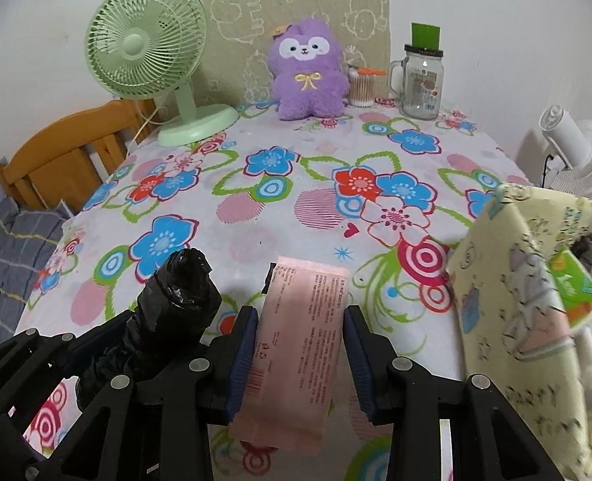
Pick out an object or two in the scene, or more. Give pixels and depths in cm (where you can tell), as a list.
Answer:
- purple plush toy (307, 72): 39.5 cm
- black roll (170, 313): 9.9 cm
- white fan (580, 152)
- green tissue pack (576, 287)
- cotton-swab box (361, 89): 45.0 cm
- flat pink packet (297, 348): 10.8 cm

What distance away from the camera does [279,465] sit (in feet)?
0.384

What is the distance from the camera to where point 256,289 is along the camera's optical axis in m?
0.209

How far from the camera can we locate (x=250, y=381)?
101 millimetres

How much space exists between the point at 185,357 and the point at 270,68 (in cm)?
50.2

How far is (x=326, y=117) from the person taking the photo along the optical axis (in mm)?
440

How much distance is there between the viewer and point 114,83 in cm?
30.7

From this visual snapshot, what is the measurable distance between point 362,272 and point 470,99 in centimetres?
59.8

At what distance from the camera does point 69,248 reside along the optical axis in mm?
276

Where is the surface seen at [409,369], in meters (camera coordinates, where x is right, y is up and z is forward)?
(0.035, -0.040, 0.072)

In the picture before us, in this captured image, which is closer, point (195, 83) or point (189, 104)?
point (189, 104)

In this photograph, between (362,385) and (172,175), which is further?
(172,175)

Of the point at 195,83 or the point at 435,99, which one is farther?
the point at 195,83

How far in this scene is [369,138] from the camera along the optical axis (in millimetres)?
371

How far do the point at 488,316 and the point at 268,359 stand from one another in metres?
0.119

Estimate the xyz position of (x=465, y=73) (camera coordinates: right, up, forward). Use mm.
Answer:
(395, 396, 448)

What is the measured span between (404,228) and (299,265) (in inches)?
5.57

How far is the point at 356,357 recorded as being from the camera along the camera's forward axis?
0.289ft
